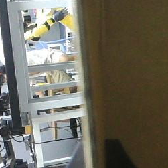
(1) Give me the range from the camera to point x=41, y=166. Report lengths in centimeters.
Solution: About 221.7 centimeters.
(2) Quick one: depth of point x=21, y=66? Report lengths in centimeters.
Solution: About 181.5 centimeters.
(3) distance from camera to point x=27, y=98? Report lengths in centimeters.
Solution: About 190.4 centimeters.
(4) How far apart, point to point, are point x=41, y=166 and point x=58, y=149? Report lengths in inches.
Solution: About 17.1 inches.
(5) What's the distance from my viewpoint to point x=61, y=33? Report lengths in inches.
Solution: About 210.0 inches.
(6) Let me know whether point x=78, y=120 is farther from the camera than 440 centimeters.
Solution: No.
